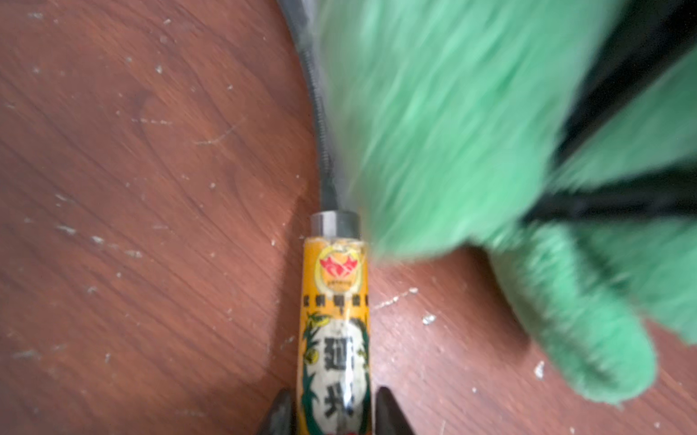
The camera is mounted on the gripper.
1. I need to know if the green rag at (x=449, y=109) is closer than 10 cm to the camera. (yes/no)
Yes
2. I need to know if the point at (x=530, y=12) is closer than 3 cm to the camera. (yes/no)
No
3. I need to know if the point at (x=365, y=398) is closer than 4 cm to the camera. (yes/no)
No
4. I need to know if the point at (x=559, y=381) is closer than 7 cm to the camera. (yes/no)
No
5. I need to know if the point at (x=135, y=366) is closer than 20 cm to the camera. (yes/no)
Yes
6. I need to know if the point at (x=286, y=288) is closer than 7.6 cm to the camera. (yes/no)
No
